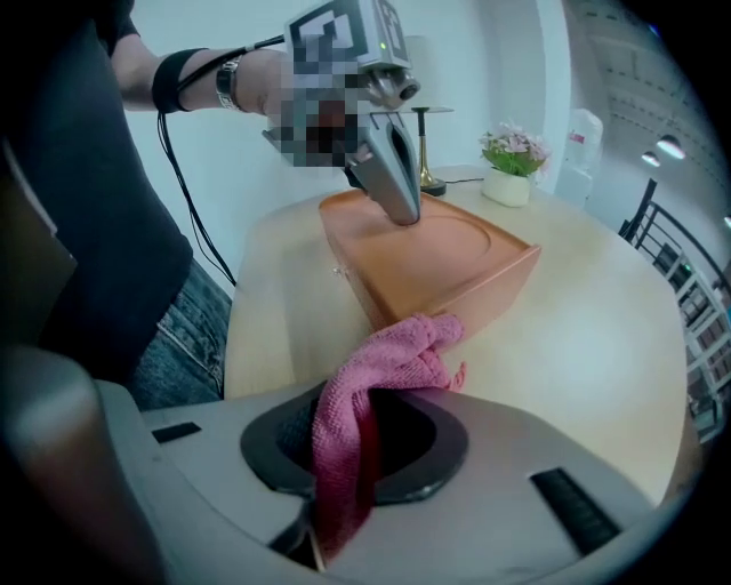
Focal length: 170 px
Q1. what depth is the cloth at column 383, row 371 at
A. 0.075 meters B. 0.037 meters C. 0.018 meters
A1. A

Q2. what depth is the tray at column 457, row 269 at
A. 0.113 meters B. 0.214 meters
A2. A

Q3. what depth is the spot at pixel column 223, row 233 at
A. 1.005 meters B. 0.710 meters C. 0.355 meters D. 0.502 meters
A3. D

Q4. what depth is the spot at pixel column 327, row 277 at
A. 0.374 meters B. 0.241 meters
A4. B

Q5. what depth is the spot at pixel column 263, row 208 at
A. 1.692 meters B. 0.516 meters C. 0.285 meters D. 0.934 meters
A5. B

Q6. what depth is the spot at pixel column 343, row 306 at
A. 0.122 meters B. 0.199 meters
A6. B

